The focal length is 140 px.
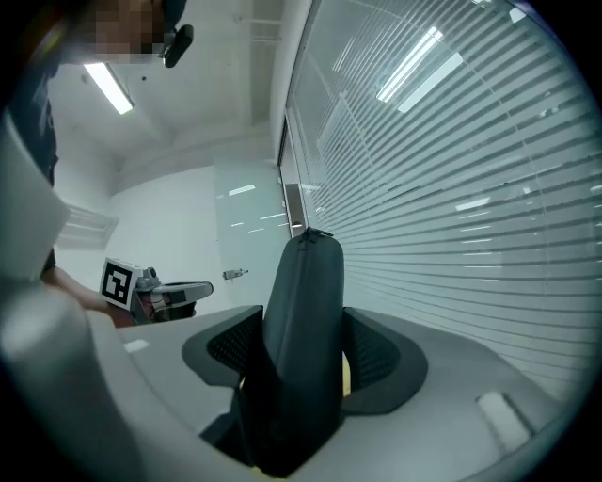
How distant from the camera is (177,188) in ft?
5.096

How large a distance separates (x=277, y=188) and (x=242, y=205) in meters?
0.540

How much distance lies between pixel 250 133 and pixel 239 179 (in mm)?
1218

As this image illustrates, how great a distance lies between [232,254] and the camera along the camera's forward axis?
1.271 metres

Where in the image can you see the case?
[306,311]

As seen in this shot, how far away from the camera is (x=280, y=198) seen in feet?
5.813

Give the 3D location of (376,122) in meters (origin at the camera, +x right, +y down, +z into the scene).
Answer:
(0.206, -0.322, 0.302)

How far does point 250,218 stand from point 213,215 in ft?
2.090

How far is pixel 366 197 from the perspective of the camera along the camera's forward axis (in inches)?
16.56

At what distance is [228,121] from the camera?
1.855 meters

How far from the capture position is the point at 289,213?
1.821 metres

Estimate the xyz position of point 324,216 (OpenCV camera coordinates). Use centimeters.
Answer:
(11.1, -11.8, 72.2)

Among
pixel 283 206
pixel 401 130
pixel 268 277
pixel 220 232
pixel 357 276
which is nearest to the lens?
pixel 401 130

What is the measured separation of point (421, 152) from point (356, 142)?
24.4 cm

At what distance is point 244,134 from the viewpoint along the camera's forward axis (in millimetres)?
1946

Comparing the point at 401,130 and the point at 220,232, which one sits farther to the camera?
the point at 220,232

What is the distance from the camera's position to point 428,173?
0.219 m
